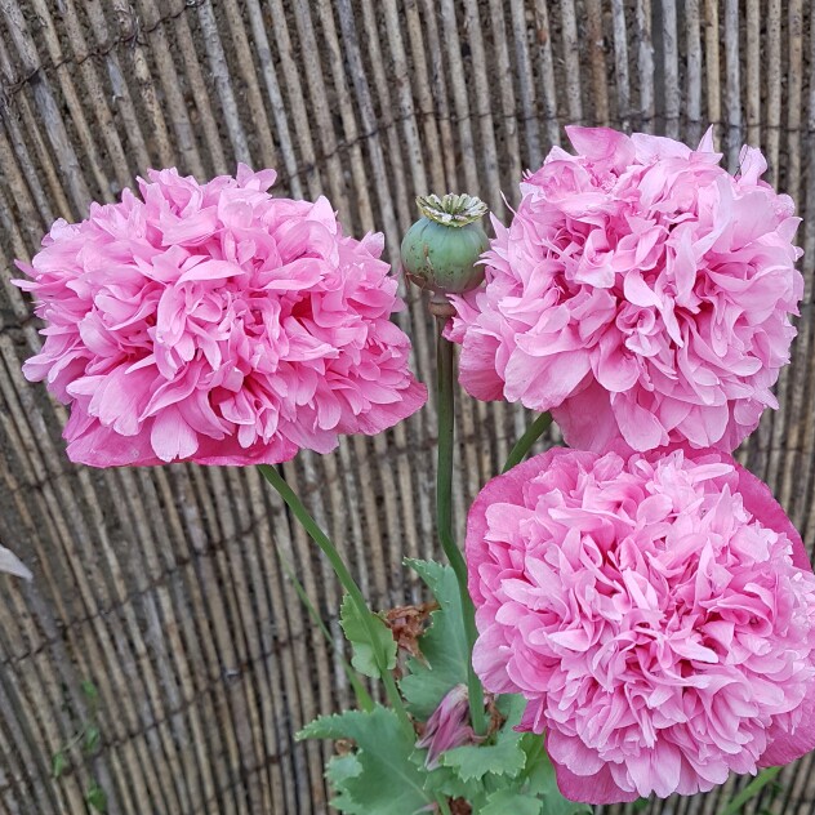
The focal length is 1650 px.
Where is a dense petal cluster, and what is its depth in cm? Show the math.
Position in the image: (217, 325)
Edge pixels: (16, 283), (406, 344)
Apparent size = √((406 - 16)² + (344 - 283)²) = 395 px
True size ≈ 10.2 cm
Distance = focal length · true size / apparent size = 1650 · 10.2 / 395 = 42.6 cm
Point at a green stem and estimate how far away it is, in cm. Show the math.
Position in the image: (449, 510)
Edge pixels: (437, 339), (476, 734)
Apparent size = √((476 - 437)² + (734 - 339)²) = 397 px
True size ≈ 10.9 cm
Distance = focal length · true size / apparent size = 1650 · 10.9 / 397 = 45.3 cm
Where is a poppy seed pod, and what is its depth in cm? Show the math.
Position in the image: (446, 244)
Edge pixels: (435, 294), (457, 194)
Apparent size = √((457 - 435)² + (294 - 194)²) = 102 px
True size ≈ 2.7 cm
Distance = focal length · true size / apparent size = 1650 · 2.7 / 102 = 43.7 cm
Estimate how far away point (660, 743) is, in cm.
41.9
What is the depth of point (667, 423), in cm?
41.7
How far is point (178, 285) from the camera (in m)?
0.42
